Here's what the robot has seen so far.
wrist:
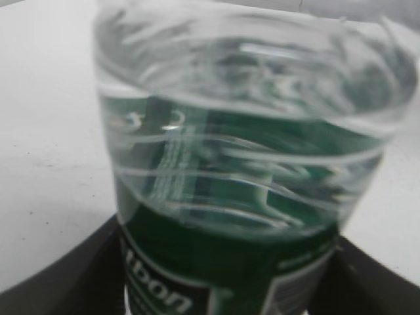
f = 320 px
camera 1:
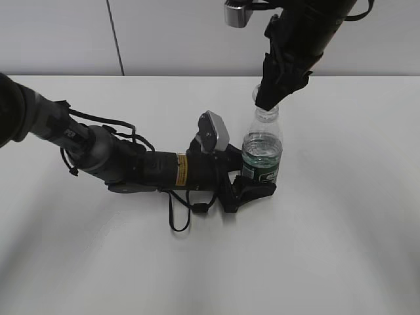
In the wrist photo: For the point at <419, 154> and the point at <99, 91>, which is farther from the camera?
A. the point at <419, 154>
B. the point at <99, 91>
B. the point at <99, 91>
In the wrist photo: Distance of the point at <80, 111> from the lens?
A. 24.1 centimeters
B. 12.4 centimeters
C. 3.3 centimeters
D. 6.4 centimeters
A. 24.1 centimeters
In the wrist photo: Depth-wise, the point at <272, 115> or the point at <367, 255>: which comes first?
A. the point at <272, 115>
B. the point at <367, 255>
B. the point at <367, 255>
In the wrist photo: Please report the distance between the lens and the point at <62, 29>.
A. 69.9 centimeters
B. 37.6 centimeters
B. 37.6 centimeters
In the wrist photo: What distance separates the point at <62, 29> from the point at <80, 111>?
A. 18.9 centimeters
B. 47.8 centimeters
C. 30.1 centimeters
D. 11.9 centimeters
A. 18.9 centimeters
